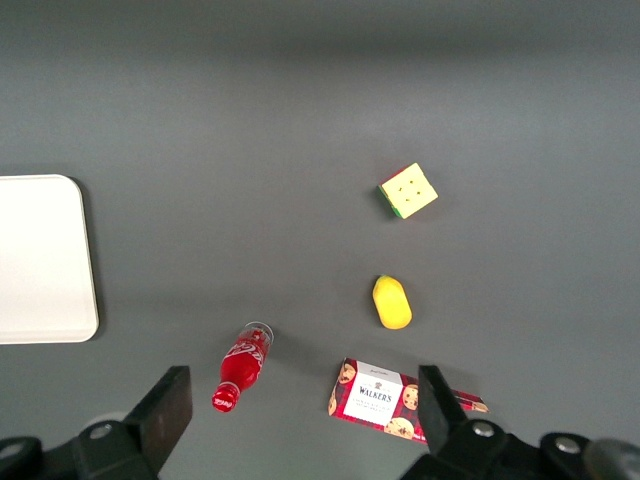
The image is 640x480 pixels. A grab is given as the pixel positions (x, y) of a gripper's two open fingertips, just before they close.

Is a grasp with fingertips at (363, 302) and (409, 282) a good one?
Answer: Yes

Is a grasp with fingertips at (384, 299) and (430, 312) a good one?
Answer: No

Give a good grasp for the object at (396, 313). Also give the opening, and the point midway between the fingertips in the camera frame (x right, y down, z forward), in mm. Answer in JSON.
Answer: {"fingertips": [[369, 306], [409, 293]], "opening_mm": 65, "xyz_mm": [99, 91, 591]}

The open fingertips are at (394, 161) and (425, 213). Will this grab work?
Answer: Yes

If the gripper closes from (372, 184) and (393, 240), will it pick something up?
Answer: No

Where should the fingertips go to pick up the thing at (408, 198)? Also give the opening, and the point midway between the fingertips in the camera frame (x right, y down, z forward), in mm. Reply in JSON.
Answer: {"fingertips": [[382, 206], [427, 175]], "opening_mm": 78, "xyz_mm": [116, -72, 558]}

